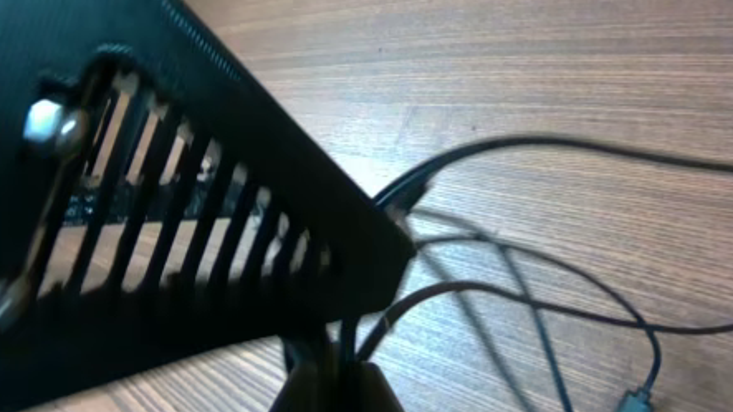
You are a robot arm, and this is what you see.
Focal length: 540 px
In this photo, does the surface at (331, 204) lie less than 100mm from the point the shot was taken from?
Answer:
yes
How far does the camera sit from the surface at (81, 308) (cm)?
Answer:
about 6.7cm
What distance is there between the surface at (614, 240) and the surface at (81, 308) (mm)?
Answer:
about 322mm
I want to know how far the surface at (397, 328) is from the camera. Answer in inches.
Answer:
about 15.0in
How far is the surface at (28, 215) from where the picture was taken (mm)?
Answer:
about 59mm
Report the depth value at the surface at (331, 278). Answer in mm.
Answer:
about 89mm
